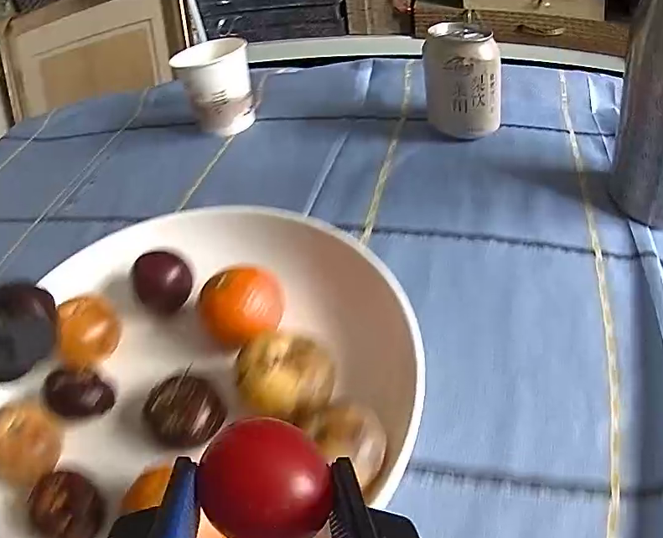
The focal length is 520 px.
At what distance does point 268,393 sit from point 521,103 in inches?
15.29

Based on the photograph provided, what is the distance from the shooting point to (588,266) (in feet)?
0.987

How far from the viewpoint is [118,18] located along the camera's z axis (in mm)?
1168

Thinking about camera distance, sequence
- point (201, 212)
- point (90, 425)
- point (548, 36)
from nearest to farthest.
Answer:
point (90, 425) → point (201, 212) → point (548, 36)

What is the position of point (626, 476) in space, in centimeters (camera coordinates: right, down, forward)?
(14.3, 9.1, 20.1)

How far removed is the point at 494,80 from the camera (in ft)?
1.264

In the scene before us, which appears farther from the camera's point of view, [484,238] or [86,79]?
[86,79]

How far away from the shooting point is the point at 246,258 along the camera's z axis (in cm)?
31.9

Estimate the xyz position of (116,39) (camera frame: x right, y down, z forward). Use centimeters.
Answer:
(-54.6, -63.3, 119.9)

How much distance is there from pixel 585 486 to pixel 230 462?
17.9cm

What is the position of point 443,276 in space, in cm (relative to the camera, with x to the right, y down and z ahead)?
(6.8, 0.3, 30.9)

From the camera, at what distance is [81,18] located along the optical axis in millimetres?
1178

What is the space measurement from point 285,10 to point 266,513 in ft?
4.394

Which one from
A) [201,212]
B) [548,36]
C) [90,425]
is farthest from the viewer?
[548,36]

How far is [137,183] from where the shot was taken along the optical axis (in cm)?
44.3

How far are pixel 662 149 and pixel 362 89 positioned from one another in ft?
0.996

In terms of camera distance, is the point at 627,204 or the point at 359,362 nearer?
the point at 359,362

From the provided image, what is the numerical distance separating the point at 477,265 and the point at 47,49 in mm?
1431

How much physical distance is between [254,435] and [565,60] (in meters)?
1.285

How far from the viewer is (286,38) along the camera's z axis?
127.8cm

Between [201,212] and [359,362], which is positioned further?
[201,212]

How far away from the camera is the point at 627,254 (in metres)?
0.305

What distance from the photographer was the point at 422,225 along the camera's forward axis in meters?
0.346
